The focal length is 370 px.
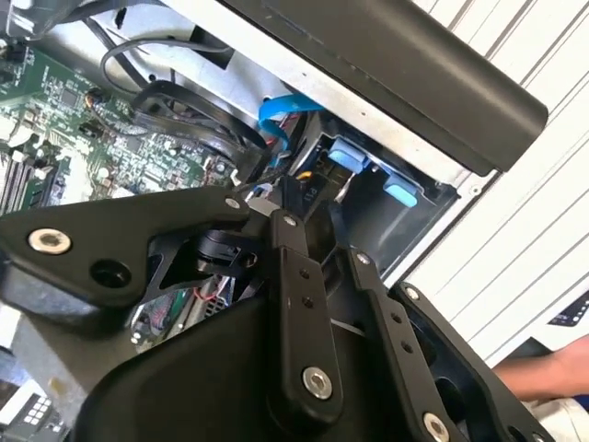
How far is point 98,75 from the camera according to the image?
0.964 ft

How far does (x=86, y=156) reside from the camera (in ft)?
1.03

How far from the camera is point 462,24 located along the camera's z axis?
0.28 metres

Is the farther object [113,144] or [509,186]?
[509,186]

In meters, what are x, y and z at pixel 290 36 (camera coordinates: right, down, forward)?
(-0.001, -0.067, 0.133)

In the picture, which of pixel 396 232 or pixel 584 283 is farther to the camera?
pixel 584 283

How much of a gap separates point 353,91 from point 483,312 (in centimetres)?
35.7

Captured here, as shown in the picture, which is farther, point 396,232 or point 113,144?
point 113,144

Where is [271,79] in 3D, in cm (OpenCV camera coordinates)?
(-1.3, -8.0, 20.7)

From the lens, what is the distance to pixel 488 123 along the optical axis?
0.473 ft

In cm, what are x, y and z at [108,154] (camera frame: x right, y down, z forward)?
(-16.0, -5.6, 31.3)

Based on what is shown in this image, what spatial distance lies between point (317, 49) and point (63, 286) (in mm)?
115

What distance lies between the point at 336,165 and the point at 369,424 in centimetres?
12.3

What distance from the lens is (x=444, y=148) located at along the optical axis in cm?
14.9

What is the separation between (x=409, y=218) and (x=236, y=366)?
15.6cm

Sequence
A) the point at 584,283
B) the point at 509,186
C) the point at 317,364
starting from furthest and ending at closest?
the point at 584,283
the point at 509,186
the point at 317,364

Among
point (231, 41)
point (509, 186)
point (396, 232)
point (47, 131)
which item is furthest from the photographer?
point (509, 186)

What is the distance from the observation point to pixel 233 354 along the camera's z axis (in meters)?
0.07

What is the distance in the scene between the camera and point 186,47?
0.646ft

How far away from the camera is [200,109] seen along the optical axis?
0.19 meters

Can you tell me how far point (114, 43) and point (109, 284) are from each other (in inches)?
10.82

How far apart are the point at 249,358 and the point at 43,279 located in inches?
1.55

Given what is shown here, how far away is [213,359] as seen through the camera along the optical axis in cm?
6.8
